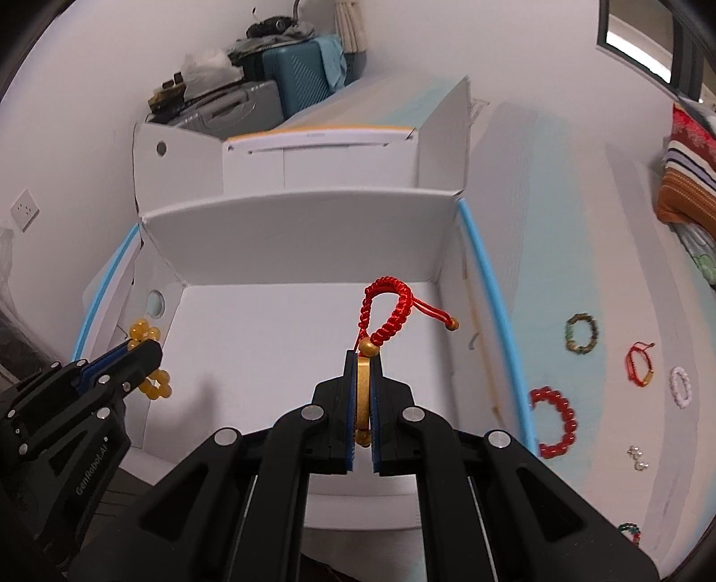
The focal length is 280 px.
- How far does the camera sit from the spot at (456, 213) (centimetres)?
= 22.9
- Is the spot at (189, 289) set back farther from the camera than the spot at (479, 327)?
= yes
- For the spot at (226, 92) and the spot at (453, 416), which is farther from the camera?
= spot at (226, 92)
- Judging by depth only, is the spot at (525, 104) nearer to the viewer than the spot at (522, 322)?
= no
